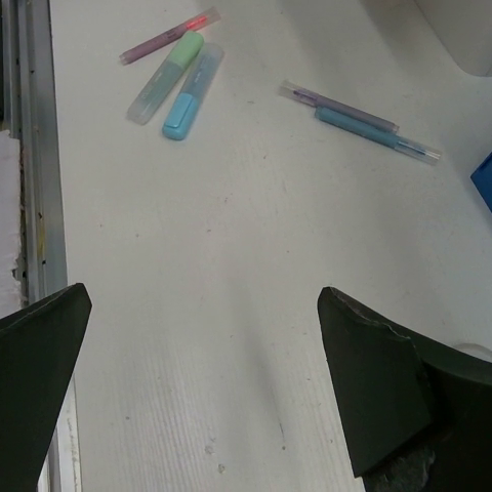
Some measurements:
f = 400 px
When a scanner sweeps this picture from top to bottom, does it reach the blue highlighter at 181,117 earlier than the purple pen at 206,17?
no
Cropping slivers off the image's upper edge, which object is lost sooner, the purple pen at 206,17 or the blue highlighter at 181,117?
the purple pen
